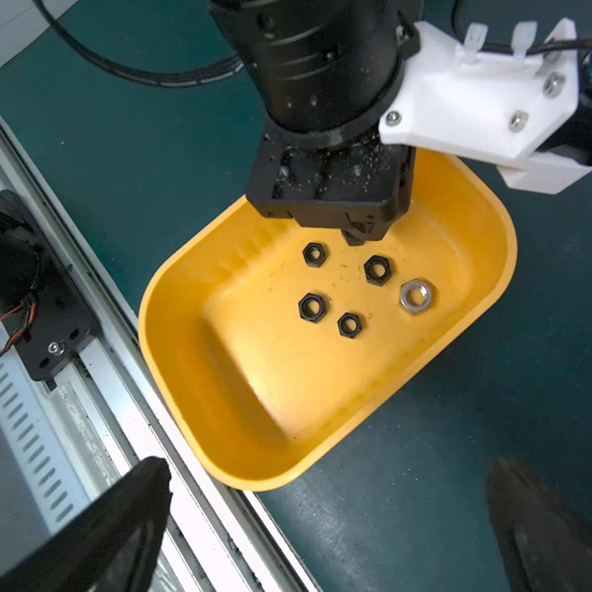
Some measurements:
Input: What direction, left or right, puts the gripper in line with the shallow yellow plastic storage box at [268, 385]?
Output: left
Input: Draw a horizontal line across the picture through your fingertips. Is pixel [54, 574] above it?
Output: no
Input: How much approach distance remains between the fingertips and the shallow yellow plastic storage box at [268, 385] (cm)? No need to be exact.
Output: 15
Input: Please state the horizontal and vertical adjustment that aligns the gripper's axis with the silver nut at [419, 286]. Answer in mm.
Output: 80 to the right, 29 down
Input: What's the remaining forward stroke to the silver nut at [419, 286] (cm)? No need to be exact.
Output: 18
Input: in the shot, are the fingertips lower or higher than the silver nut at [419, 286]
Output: lower
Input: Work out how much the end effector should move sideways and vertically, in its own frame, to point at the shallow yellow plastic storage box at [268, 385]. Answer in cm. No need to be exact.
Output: 4 to the left, 10 down
